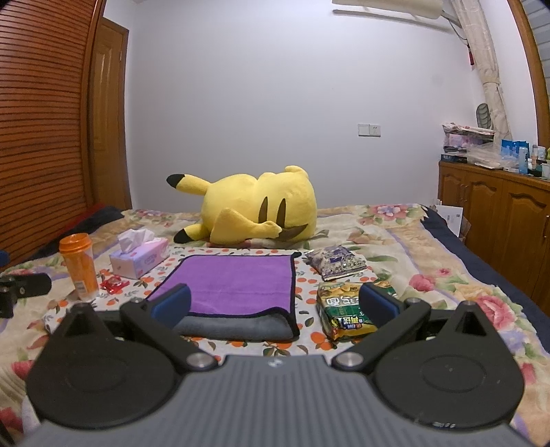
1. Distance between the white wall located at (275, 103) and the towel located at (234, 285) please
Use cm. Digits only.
157.0
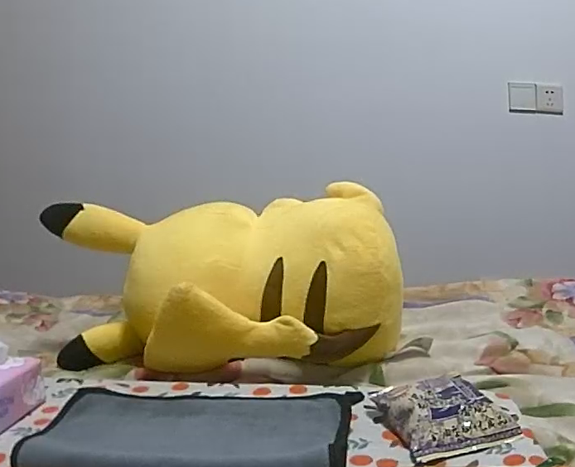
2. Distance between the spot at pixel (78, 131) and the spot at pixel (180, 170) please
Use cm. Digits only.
39.1
